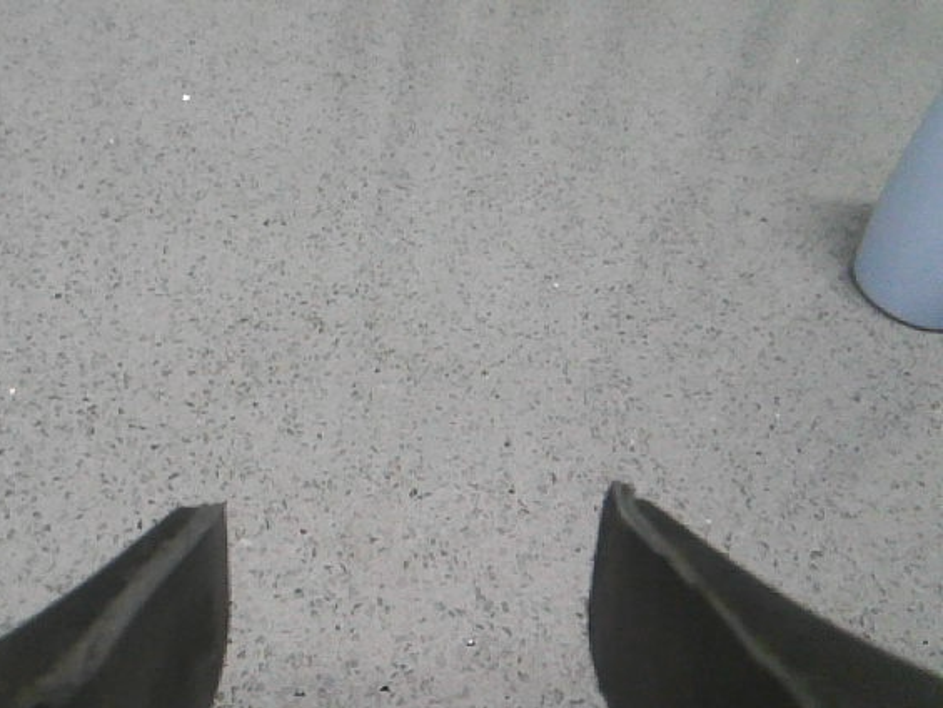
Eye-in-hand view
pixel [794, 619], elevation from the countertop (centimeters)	15.9
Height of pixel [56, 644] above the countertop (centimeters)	15.2
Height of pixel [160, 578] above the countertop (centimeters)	14.3
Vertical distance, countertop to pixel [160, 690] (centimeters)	13.5
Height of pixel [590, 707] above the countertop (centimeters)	0.0
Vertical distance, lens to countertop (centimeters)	23.0
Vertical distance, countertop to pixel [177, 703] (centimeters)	13.0
